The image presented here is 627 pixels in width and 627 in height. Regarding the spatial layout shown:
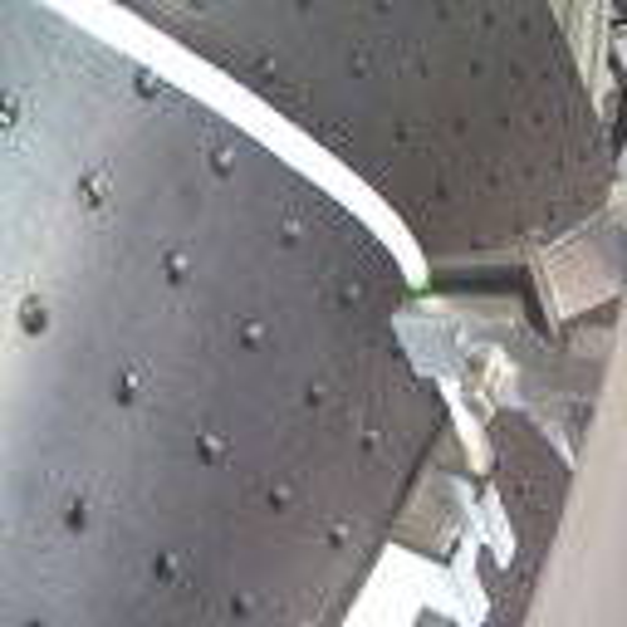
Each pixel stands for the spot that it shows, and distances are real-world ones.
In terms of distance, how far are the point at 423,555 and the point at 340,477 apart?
0.032 m

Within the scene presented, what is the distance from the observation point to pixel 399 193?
0.546 ft

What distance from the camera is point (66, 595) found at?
0.102 metres

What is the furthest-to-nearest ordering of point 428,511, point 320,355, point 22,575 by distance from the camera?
point 428,511, point 320,355, point 22,575

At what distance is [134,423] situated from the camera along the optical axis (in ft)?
0.372

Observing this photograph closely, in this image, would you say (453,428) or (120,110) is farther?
(453,428)

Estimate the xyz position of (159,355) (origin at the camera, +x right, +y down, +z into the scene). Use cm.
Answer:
(-3.5, 0.8, 11.7)

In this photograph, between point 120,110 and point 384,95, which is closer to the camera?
point 120,110

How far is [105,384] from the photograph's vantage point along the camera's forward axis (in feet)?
0.359

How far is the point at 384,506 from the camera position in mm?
162

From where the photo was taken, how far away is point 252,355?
5.22 inches

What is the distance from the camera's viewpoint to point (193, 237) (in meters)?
0.123

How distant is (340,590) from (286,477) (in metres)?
0.036

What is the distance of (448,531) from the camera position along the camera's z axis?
0.178 m

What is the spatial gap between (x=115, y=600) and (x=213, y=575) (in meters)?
0.026

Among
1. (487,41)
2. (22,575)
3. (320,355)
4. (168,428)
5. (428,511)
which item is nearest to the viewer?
(22,575)

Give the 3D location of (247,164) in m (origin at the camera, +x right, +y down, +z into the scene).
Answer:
(-0.016, -0.029, 0.132)

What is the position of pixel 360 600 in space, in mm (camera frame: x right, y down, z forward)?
(16, 68, 153)

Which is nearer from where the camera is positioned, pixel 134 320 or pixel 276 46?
pixel 134 320

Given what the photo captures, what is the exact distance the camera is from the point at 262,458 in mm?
134

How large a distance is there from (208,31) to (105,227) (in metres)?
0.047

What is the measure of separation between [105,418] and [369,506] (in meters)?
0.086

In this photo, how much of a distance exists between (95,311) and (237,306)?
37 millimetres
